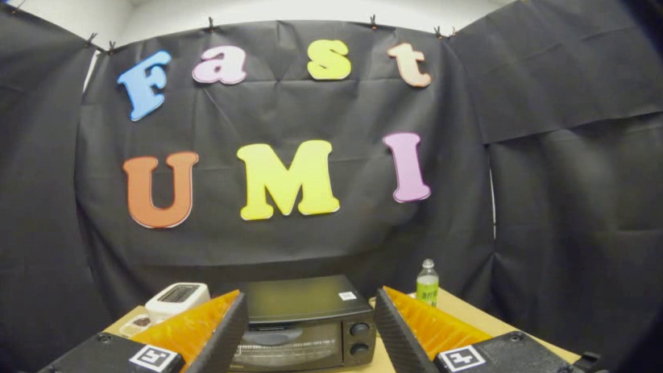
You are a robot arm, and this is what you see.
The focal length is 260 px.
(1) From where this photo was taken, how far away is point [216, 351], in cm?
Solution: That's 7.6 cm.
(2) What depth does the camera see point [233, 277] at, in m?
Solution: The depth is 0.770 m.
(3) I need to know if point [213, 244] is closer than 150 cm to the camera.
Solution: yes
